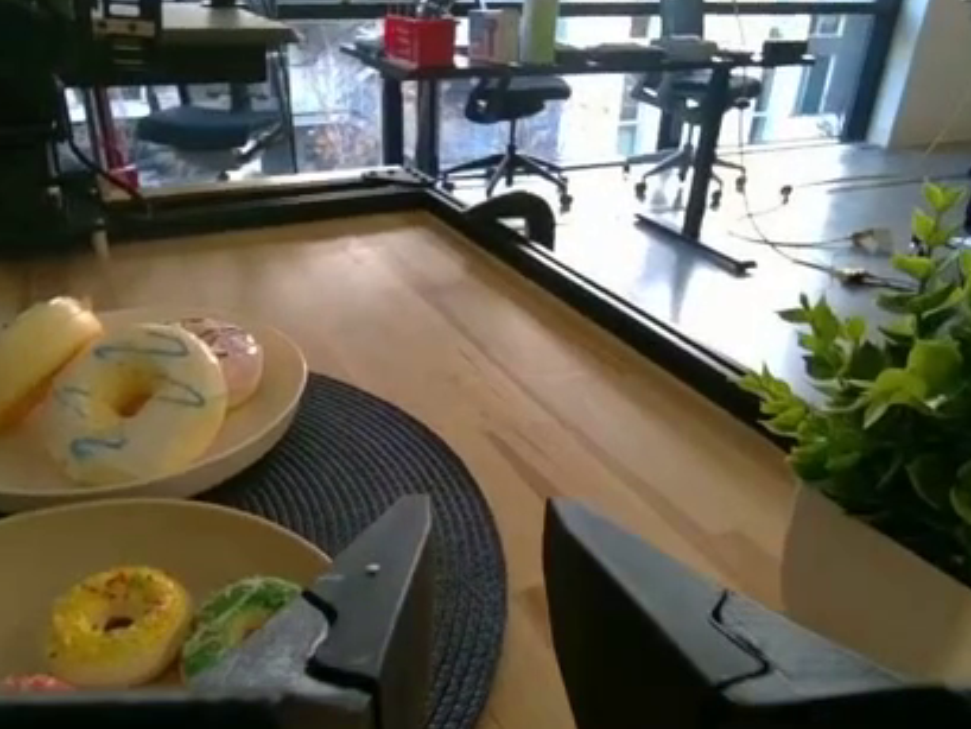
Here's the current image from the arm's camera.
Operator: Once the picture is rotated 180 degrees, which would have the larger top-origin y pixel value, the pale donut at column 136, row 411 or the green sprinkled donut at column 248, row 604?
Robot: the pale donut
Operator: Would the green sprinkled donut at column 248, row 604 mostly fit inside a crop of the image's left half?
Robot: yes
